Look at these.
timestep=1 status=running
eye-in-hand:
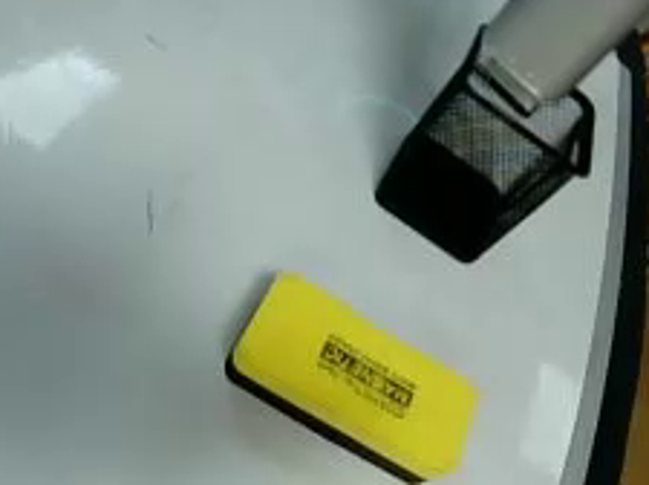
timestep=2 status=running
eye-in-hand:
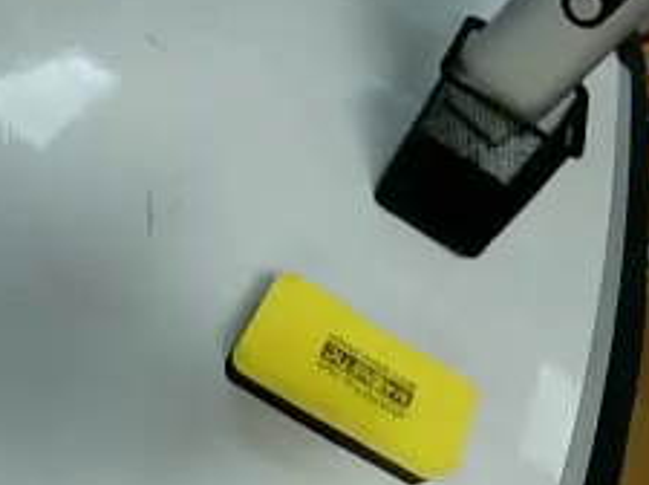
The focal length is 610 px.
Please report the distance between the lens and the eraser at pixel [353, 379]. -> ~26.6 cm.
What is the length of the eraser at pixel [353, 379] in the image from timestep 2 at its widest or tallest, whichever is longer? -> ~11.9 cm.
